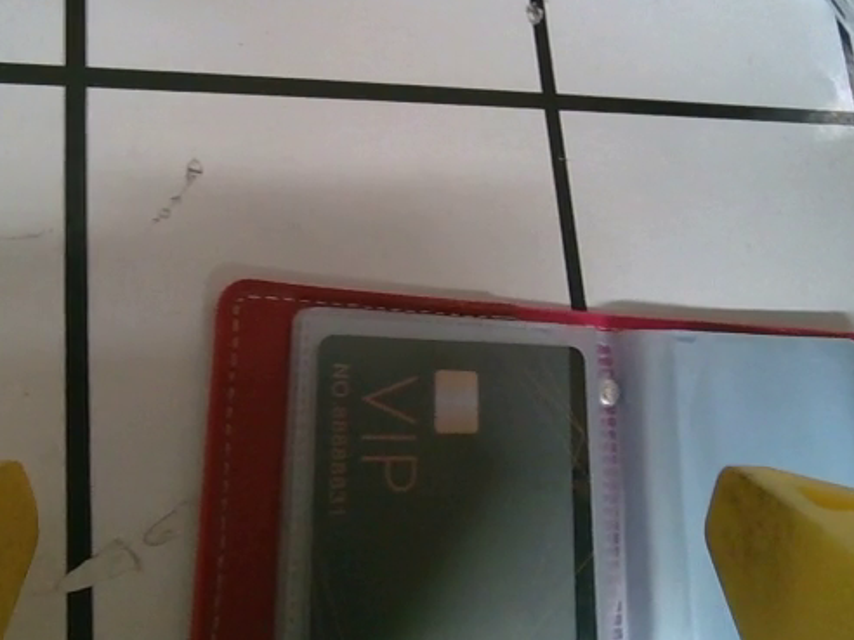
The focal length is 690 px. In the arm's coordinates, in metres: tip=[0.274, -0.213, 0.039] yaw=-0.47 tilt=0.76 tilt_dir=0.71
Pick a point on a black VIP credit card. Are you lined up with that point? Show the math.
Black VIP credit card: pixel (452, 505)
Spot straight below the gripper: (328, 483)
Error right in the picture ≈ 0.022 m
Error up in the picture ≈ -0.004 m
Picture right, in the arm's axes = (cos(yaw), sin(yaw)) = (cos(-0.47), sin(-0.47)) = (0.892, -0.453)
Picture up, in the arm's axes = (-sin(yaw), cos(yaw)) = (0.453, 0.892)
Move = error right × picture right + error up × picture up = 0.022 × (0.892, -0.453) + (-0.004) × (0.453, 0.892) = (0.018, -0.014) m
New position = tip + move = (0.274, -0.213) + (0.018, -0.014) = (0.292, -0.227) m
Distance to move = √(0.018² + (-0.014)²) = 0.023 m
Lined up (within 0.02 m)? 0.023 ≥ 0.02, so no
